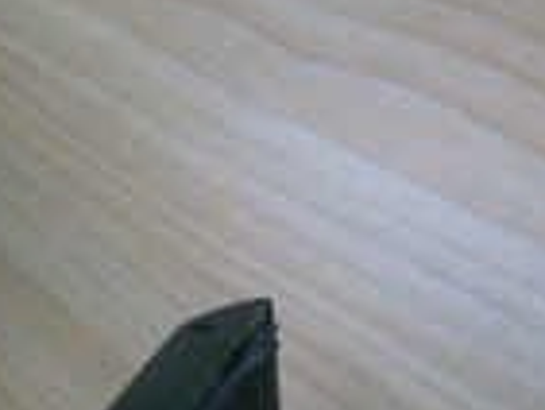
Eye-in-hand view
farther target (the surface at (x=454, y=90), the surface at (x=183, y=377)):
surface at (x=454, y=90)
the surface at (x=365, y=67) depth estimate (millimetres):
179
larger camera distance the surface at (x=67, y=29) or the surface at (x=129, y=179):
surface at (x=67, y=29)
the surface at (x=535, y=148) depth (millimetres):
157
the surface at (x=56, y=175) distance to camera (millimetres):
180
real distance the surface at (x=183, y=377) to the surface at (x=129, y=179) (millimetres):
99
